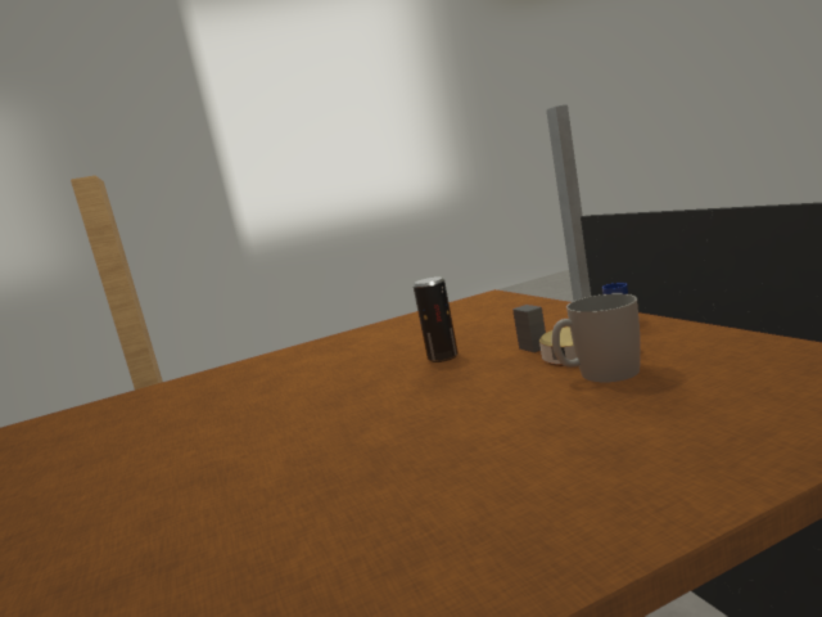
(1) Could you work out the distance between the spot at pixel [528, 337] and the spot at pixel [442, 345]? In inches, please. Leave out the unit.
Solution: 5.4
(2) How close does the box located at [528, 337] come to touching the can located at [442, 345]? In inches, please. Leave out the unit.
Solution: 4.0
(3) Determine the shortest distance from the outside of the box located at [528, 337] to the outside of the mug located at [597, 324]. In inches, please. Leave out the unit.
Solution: 4.5
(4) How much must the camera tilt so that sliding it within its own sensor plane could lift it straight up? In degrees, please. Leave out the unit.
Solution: 11
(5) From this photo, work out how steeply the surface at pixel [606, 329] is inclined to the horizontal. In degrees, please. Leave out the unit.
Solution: 89
